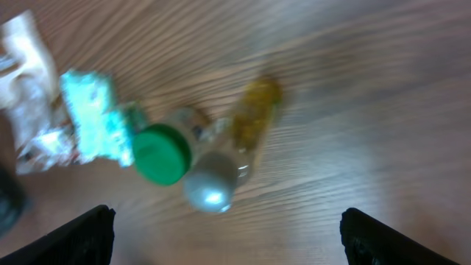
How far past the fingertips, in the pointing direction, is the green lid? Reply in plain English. The fingertips would draw even with the green lid after a forward move of 14.0cm.
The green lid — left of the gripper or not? Yes
